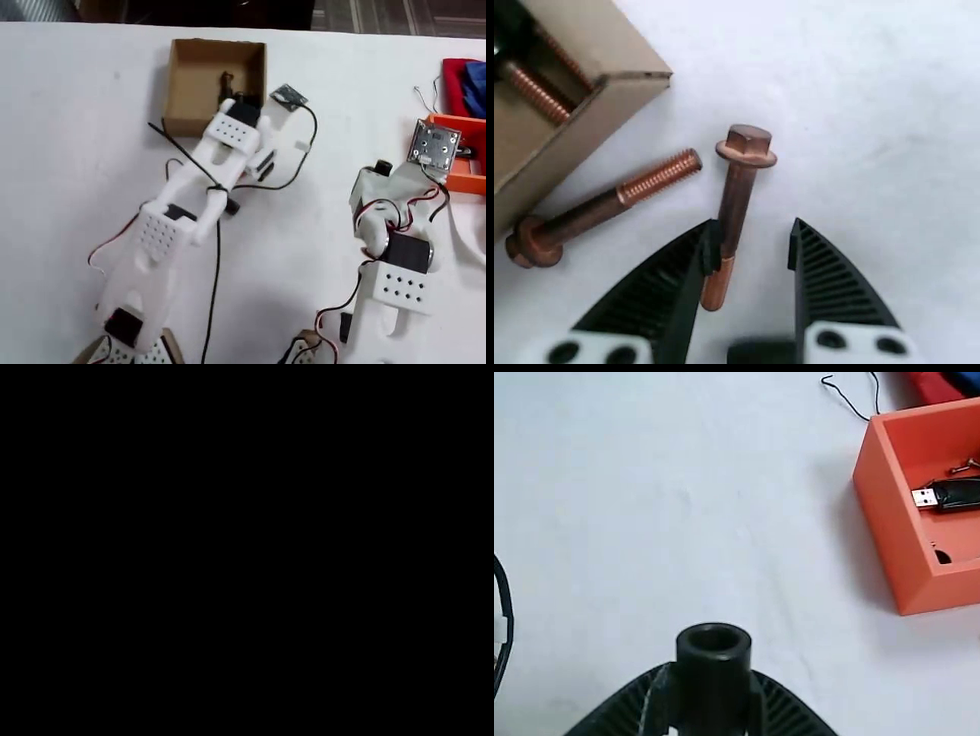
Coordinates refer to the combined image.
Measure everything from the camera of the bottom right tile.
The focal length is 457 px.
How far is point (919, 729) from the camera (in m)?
0.233
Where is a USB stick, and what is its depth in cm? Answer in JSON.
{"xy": [962, 491], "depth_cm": 27.0}
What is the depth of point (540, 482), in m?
0.309
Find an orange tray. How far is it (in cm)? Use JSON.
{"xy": [962, 511], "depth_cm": 27.5}
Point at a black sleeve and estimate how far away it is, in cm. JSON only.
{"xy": [713, 706], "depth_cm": 12.7}
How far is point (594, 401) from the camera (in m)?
0.335
